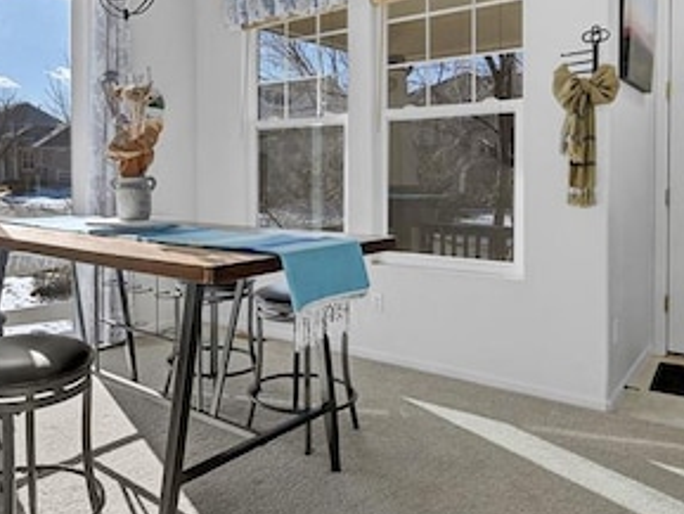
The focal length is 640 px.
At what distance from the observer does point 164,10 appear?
4.28 meters

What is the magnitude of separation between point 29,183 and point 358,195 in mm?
2017

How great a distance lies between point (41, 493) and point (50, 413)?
0.74m

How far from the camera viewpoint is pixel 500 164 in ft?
11.9

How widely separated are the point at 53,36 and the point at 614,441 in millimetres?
3671

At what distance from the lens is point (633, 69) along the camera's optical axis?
136 inches

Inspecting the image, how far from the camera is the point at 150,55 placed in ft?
13.8

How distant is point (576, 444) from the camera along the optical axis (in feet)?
9.68

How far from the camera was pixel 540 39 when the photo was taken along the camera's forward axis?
130 inches

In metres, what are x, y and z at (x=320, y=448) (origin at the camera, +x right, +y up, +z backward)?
(-0.12, -0.77, -2.73)

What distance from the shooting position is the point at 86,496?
224 centimetres

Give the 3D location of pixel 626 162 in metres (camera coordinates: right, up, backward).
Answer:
(1.41, 0.51, -3.54)

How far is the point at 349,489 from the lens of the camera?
2.42 metres

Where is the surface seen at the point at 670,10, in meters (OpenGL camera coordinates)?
(1.93, 1.50, -4.10)

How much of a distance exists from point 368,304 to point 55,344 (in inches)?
97.7

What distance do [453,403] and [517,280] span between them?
715 mm

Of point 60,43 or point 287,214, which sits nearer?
point 60,43

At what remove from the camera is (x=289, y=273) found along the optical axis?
183 cm

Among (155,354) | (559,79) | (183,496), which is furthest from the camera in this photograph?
(155,354)

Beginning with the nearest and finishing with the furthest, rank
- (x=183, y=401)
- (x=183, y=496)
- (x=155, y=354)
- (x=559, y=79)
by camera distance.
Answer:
(x=183, y=401) < (x=183, y=496) < (x=559, y=79) < (x=155, y=354)

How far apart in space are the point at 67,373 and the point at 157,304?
108 inches

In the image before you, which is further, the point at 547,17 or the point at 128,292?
the point at 128,292

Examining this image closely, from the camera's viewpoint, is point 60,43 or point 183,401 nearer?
point 183,401
